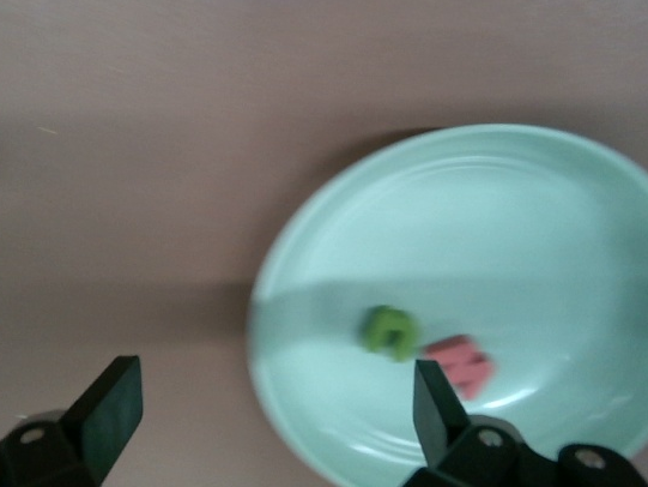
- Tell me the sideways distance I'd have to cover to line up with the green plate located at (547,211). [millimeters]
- right 116 mm
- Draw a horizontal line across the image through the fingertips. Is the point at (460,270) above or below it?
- above
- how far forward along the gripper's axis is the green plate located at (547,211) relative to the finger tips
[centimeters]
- about 4.7 cm
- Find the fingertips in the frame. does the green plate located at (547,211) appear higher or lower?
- higher
